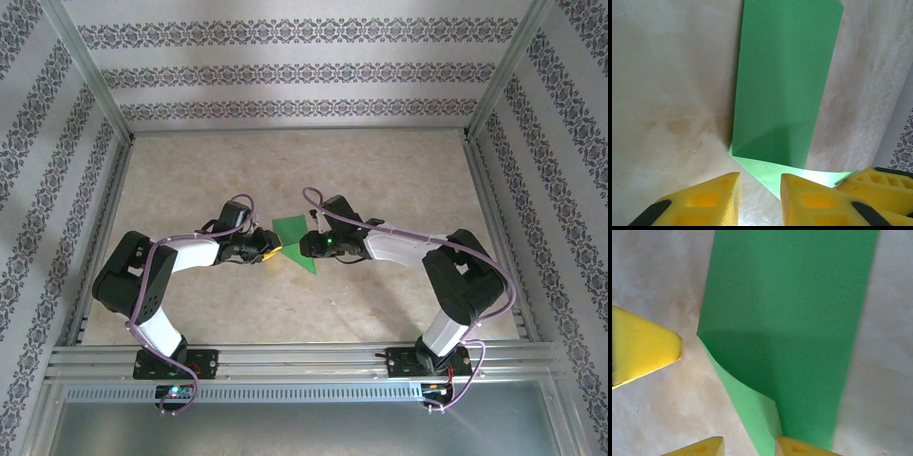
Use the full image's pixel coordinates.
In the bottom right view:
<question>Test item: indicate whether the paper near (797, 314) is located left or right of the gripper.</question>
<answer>right</answer>
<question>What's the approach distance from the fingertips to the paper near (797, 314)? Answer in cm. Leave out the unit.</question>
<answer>6</answer>
